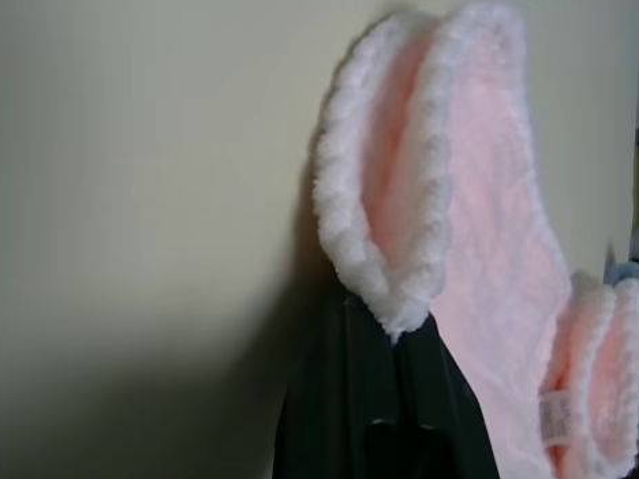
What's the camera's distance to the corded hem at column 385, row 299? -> Approximately 10.3 cm
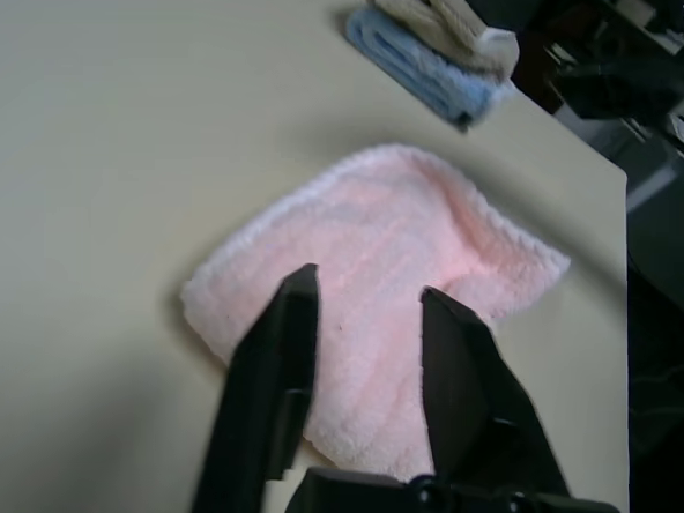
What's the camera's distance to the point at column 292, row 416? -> Approximately 8.4 cm
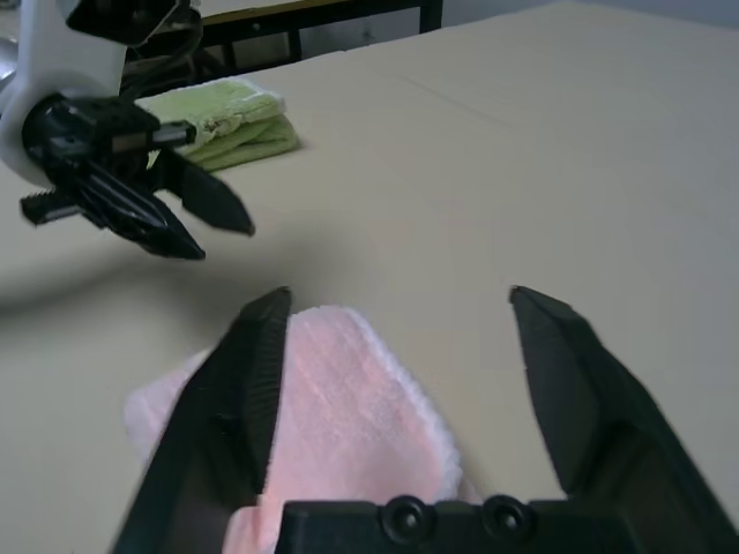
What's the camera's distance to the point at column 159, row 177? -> Approximately 28.2 cm
